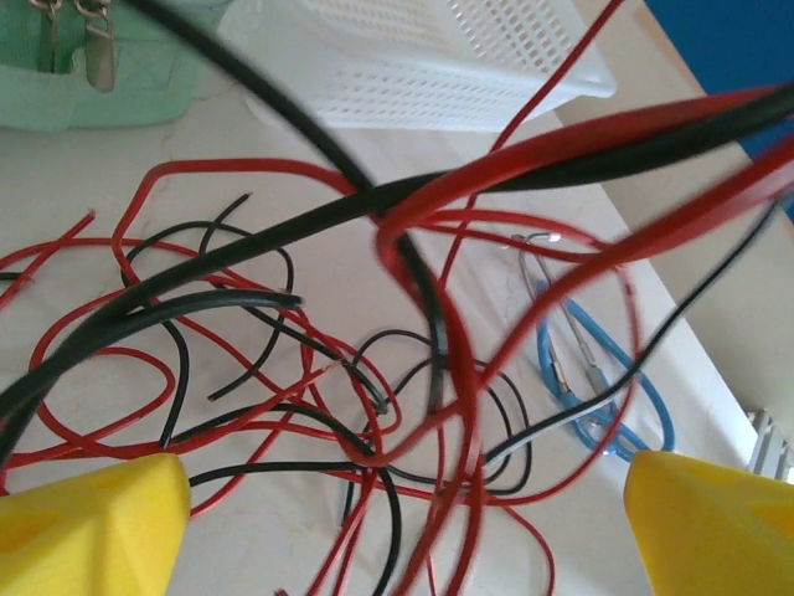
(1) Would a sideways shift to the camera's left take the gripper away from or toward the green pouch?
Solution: toward
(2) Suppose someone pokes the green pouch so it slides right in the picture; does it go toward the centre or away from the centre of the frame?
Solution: toward the centre
